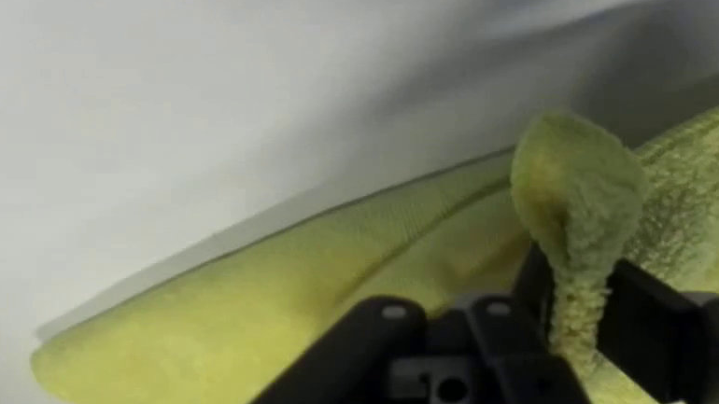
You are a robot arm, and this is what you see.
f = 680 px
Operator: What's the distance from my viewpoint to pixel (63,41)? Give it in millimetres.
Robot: 235 mm.
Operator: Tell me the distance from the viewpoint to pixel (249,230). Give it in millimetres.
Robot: 268 mm.
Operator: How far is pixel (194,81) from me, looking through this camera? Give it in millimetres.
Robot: 237 mm.
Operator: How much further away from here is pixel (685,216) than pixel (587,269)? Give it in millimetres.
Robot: 67 mm.
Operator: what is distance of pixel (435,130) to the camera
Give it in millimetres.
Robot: 235 mm.
